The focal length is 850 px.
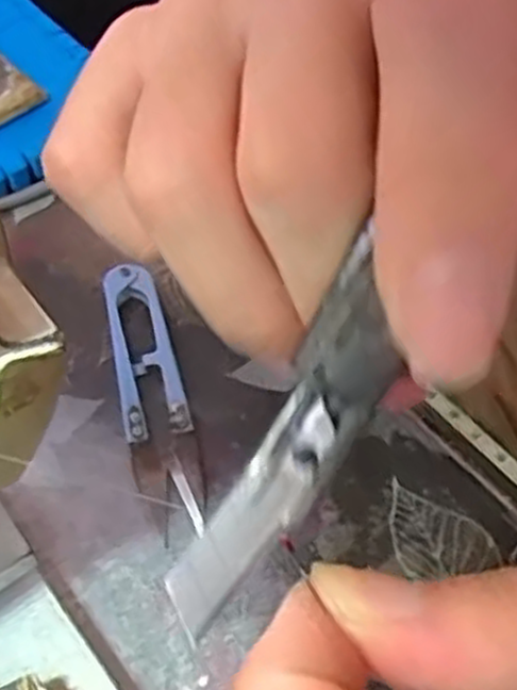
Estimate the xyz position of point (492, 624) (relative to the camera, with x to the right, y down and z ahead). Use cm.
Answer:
(3.0, 3.6, 11.6)

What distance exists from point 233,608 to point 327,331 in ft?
0.528

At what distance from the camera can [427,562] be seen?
26.9cm

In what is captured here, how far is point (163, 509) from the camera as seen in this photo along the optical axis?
0.272 m

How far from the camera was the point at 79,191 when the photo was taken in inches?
5.86

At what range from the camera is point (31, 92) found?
355 millimetres

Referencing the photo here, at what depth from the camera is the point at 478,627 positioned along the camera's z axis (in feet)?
0.380

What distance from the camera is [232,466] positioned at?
28.3 centimetres

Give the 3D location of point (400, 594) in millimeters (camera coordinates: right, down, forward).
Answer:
(18, 34, 119)

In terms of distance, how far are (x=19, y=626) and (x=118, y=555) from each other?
4.3 centimetres

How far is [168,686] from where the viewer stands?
0.243 metres

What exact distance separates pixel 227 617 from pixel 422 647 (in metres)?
0.152

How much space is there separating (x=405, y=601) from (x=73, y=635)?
138 millimetres

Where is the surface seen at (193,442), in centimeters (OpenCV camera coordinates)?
(-2.3, 3.3, 28.4)

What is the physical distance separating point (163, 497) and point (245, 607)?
0.042 m

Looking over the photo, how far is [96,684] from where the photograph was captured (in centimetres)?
22.1

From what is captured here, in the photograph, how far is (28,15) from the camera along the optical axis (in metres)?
0.393
